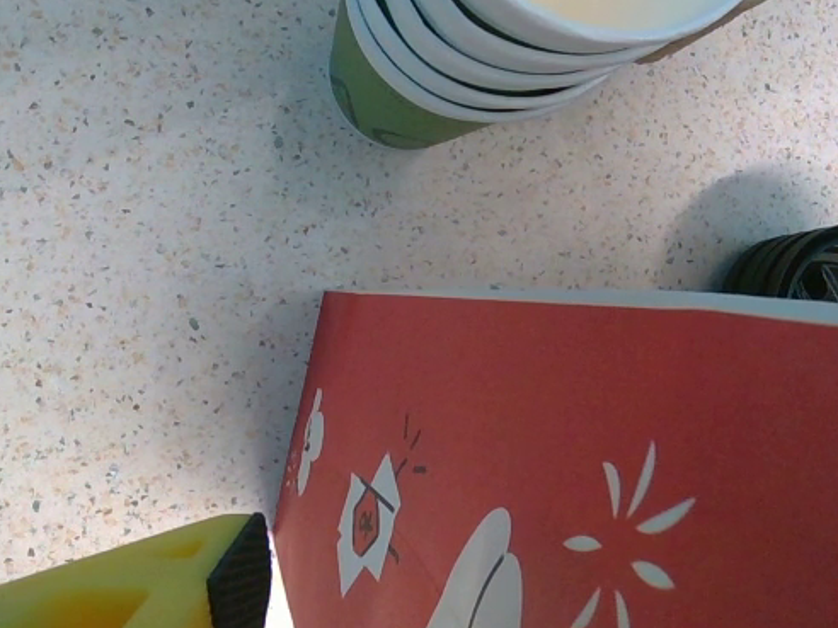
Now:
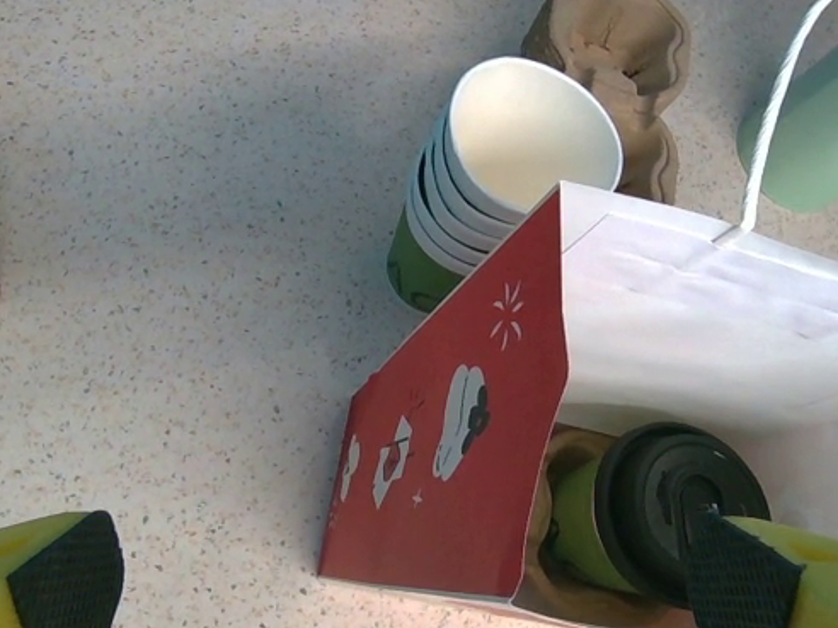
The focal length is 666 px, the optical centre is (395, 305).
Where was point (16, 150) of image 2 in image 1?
out of view
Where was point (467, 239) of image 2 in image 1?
[460, 72]
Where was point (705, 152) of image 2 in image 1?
out of view
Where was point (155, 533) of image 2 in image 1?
[55, 519]
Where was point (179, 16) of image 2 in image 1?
out of view
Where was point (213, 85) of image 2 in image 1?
out of view
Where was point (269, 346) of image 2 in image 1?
[166, 229]
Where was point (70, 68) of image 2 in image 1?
out of view
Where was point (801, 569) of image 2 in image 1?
on the gripper
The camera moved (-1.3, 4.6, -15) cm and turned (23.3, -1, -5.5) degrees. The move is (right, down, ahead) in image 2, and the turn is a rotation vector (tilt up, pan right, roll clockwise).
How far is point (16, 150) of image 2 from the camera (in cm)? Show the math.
In image 1: out of view, so can't triangulate
Depth ≈ 42.2 cm
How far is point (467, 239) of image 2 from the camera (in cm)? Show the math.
In image 1: (460, 72)
Lens distortion: small
With the camera's turn undone = (460, 72) rotated by (-23.3, 1, 5.5) degrees = (476, 359)
Parallax in y = 359 − 239 = 120 px
Pixels from centre = 359 − 305 = 54 px
Depth = (focal length × move down − pixels from centre × move ahead) ÷ parallax = (666 × 4.6 − 54 × (-15)) ÷ 120 = (3063.6 − (-810)) ÷ 120 = 3873.6 ÷ 120 = 32.3 cm
